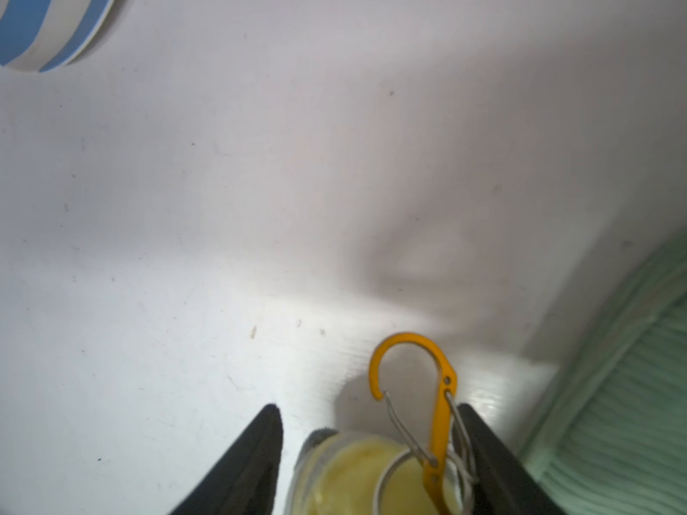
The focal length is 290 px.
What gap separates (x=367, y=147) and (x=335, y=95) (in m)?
0.025

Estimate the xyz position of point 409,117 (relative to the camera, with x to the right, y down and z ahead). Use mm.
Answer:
(27, -52, 113)

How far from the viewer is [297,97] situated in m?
0.130

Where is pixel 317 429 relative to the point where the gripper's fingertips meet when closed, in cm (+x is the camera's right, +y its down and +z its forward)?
(-2.1, 3.4, 5.7)

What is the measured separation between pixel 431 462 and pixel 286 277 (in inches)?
3.70

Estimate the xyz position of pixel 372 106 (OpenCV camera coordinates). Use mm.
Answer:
(12, -58, 118)

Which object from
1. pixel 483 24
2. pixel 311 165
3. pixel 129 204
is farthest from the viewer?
pixel 129 204

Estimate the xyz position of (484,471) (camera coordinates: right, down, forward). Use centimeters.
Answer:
(3.5, 5.0, 7.0)

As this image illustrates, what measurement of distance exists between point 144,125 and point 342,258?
0.136 m

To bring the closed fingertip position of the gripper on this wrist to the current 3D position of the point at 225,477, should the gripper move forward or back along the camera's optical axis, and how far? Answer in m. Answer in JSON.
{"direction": "back", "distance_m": 0.028}

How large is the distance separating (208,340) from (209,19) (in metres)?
0.155

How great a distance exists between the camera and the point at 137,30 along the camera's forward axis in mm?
164

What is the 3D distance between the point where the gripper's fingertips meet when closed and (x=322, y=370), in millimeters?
54

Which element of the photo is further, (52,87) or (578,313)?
(52,87)

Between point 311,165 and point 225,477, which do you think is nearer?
point 225,477

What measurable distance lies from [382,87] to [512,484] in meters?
0.125

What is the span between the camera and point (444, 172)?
11.0 cm

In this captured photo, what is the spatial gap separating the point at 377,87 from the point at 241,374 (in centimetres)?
15.2

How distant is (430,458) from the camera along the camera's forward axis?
0.335 feet

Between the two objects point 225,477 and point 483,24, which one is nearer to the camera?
point 225,477

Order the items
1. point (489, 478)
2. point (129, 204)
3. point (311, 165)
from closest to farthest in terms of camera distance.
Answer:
1. point (489, 478)
2. point (311, 165)
3. point (129, 204)

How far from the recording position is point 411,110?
11.2 cm

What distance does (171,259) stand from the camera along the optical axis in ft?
0.573

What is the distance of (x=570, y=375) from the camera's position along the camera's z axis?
103 millimetres

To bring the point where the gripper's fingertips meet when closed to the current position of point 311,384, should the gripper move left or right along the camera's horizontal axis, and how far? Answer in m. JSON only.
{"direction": "left", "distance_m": 0.024}

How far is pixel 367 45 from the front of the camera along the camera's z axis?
115 mm

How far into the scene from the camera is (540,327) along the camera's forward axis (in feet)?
0.345
